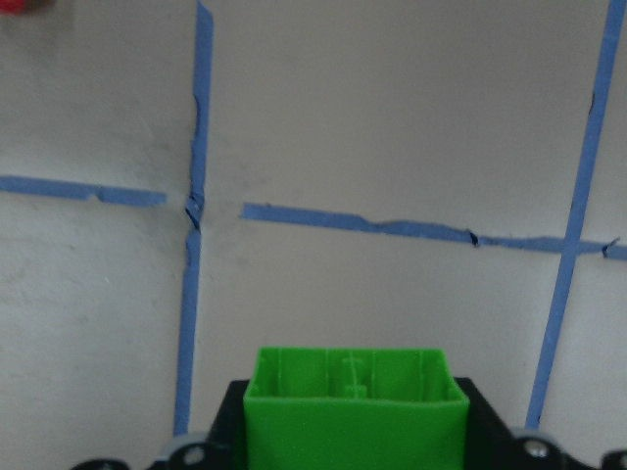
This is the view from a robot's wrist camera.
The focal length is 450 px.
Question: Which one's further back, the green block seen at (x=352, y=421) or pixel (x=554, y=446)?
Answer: green block seen at (x=352, y=421)

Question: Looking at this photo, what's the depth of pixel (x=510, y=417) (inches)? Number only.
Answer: 12.4

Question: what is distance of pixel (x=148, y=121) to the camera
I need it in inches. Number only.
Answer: 10.5

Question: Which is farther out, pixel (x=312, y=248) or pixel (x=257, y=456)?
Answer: pixel (x=312, y=248)

